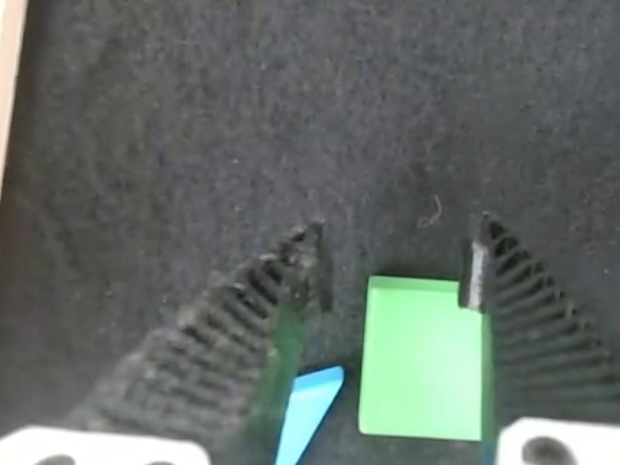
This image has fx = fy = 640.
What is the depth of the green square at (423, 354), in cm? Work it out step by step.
Physical size ~ 3.5 cm
Edges: (418, 436), (429, 279)
Size in the image = sqrt((429 - 418)**2 + (436 - 279)**2) = 157 px
Depth = focal length * physical size / size in the image = 640 * 3.5 / 157 = 14.3 cm
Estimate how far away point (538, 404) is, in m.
0.08
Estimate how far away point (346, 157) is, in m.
0.14
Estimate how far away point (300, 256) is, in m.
0.12
